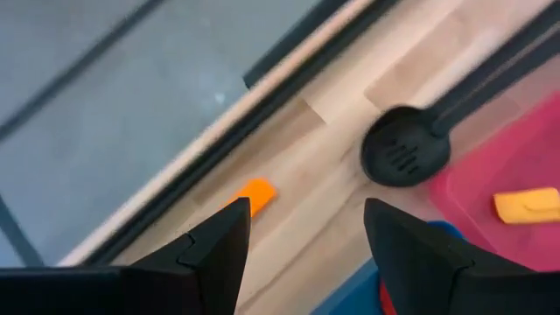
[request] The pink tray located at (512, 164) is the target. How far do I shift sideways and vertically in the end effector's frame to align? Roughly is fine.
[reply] Move 23cm right and 5cm down.
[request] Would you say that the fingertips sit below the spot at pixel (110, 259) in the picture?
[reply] No.
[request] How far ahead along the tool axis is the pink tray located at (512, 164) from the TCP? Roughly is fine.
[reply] Still 18cm.
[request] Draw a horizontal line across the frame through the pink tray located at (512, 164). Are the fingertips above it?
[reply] No.
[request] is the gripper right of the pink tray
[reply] no
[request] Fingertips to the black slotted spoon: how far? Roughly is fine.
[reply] The black slotted spoon is 23cm away.
